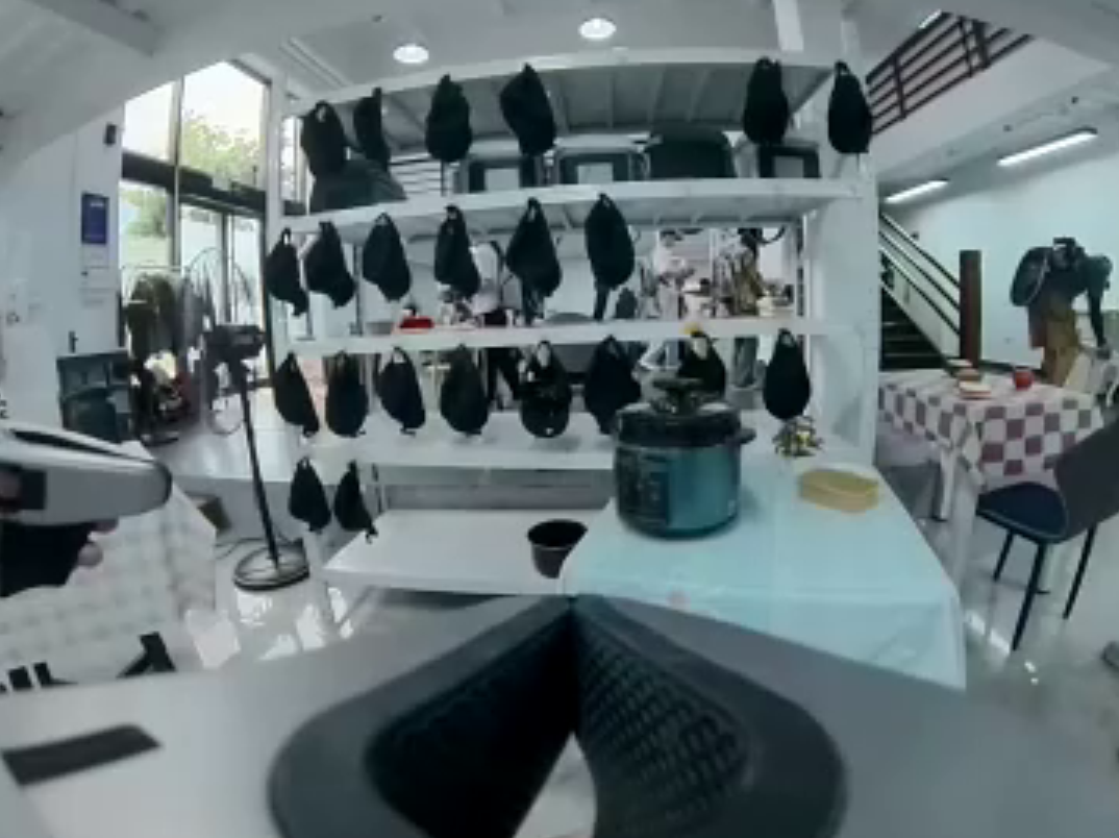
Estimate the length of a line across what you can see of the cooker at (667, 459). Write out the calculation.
Actual span: about 22.9 cm
Edge pixels: (614, 459), (739, 459)
Span in the image = 739 - 614 = 125 px
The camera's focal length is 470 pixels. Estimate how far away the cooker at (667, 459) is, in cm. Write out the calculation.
Depth = focal length * actual span / span in the image = 470 * 22.9 / 125 = 86.1 cm
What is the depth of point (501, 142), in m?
1.549
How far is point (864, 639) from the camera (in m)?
0.592
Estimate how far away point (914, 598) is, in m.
0.571
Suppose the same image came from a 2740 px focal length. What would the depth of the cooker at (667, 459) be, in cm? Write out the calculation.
Depth = focal length * actual span / span in the image = 2740 * 22.9 / 125 = 502.0 cm
